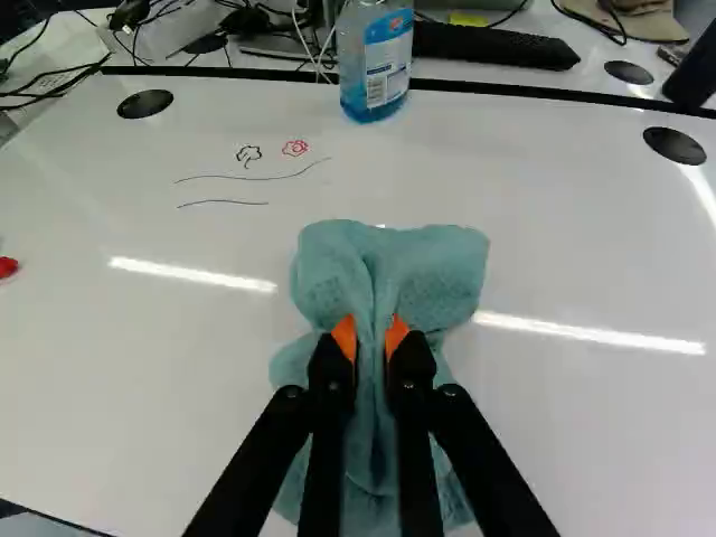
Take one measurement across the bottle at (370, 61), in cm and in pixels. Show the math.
Physical span ≈ 10.1 cm
Endpoints: (339, 61), (411, 61)
Span in the image = 411 − 339 = 72 px
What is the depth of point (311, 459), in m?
0.10
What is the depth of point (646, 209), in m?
0.31
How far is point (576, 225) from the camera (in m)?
0.30
